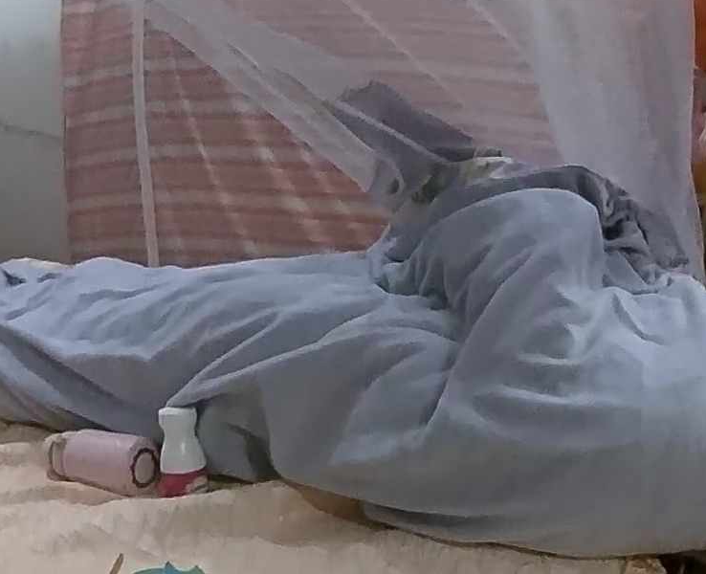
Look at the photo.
**Question:** Pick the nearer of the spot at pixel [656, 439] and the spot at pixel [220, 478]. Answer in a sentence.
**Answer:** The spot at pixel [656, 439] sits closer.

**Question:** Of the two, the spot at pixel [10, 155] and the spot at pixel [337, 99], which one is farther back? Answer in a sentence.
**Answer:** The spot at pixel [10, 155] is more distant.

**Question:** How far into the scene is the spot at pixel [91, 287], counting from the camera? Tell me briefly.
**Answer:** 85.8 centimetres from the camera.

**Question:** Compare the depth of the spot at pixel [314, 463] and the spot at pixel [157, 336]. Which is farther? Answer in a sentence.
**Answer:** The more distant is the spot at pixel [157, 336].

**Question:** How far from the spot at pixel [656, 439] is the spot at pixel [314, 463]? Answer in a sentence.
**Answer:** The distance is about 29.1 centimetres.

